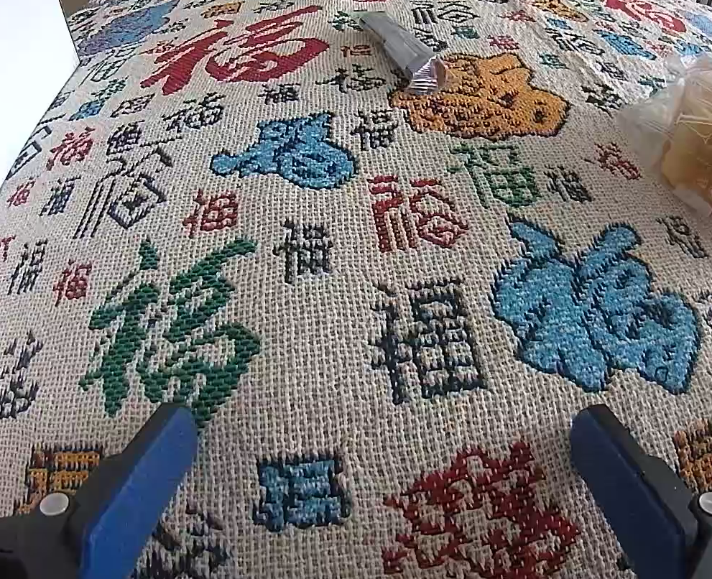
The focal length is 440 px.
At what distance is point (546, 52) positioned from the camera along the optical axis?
9.24 inches

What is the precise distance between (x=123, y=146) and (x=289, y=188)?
0.331ft

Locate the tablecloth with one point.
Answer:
(304, 248)

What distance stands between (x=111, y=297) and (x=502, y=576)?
0.147 meters

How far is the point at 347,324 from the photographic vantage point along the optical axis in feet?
0.425

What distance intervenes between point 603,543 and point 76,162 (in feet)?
0.870

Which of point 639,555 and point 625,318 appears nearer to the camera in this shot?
point 639,555

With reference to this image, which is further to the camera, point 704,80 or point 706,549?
point 704,80

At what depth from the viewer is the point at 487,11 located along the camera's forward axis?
27.5 centimetres

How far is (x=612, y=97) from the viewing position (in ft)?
0.668

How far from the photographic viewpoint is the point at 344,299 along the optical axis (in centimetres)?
13.4

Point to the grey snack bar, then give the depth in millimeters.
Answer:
(401, 50), 206 millimeters

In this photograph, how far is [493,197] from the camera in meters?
0.159

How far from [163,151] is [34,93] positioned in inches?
5.52

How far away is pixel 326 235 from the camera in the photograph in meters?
0.150

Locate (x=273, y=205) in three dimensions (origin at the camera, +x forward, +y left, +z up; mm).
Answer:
(159, 30, 31)

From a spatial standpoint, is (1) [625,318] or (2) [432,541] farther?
(1) [625,318]

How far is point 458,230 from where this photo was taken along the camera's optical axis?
15.0cm

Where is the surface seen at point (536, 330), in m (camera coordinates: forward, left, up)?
(0.126, -0.054, -0.013)
